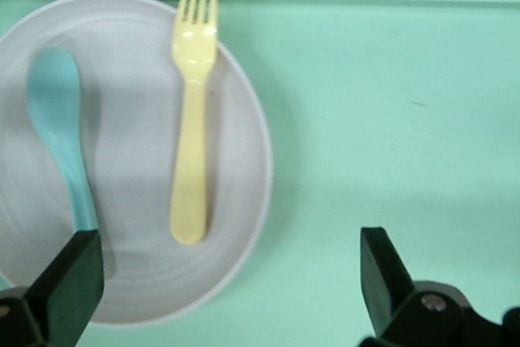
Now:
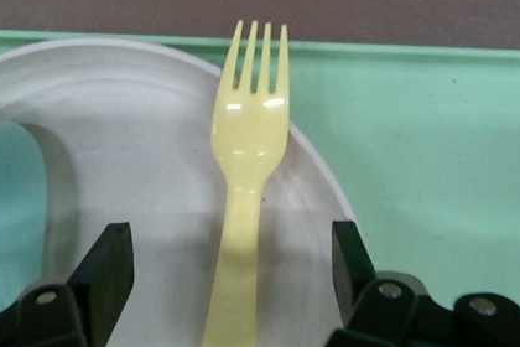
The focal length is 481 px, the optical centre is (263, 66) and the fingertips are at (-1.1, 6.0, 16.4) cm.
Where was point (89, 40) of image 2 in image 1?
out of view
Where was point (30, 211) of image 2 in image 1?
[71, 100]
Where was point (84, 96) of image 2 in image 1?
[100, 29]
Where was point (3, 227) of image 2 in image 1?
[56, 110]
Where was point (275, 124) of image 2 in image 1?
[209, 43]
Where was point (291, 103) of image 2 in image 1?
[220, 30]
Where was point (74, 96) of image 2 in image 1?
[95, 29]
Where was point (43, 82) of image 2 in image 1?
[75, 21]
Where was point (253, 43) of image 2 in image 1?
out of view
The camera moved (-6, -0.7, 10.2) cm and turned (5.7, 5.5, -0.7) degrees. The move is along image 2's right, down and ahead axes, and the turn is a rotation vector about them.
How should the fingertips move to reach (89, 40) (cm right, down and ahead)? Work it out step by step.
Match in image 1: out of view, so can't triangulate
Estimated depth ~ 16.8 cm
Right of the camera = (x - centre x) * depth / focal length = (89 - 263) * 16.8 / 481 = -6.1 cm
Down from the camera = (y - centre y) * depth / focal length = (40 - 66) * 16.8 / 481 = -0.9 cm
Offset = (right, down, depth) - fingertips = (-6.1, -0.9, 16.8) - (-1.1, 6.0, 16.4) = (-5.0, -6.9, 0.4) cm
Between the fingers? no
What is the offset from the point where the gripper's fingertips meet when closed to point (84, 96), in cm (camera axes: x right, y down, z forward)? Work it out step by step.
Match in image 1: (100, 29)
Lens distortion: small
Corrected for the turn = (100, 29) rotated by (-5.7, -5.5, 0.7) degrees = (47, 74)
Disparity in x = 47 - 84 = -37 px
Pixels from centre = 47 - 263 = -216 px
Depth = (focal length * move right - pixels from centre * move ahead) / disparity = (481 * (-6) - (-216) * 10.2) / (-37) = (-2886 - (-2203.2)) / (-37) = -682.8 / (-37) = 18.5 cm
Right of the camera = (x - centre x) * depth / focal length = (84 - 263) * 18.5 / 481 = -6.9 cm
Down from the camera = (y - centre y) * depth / focal length = (96 - 66) * 18.5 / 481 = 1.2 cm
Offset = (right, down, depth) - fingertips = (-6.9, 1.2, 18.5) - (-1.1, 6.0, 16.4) = (-5.8, -4.8, 2.1) cm
Between the fingers? no
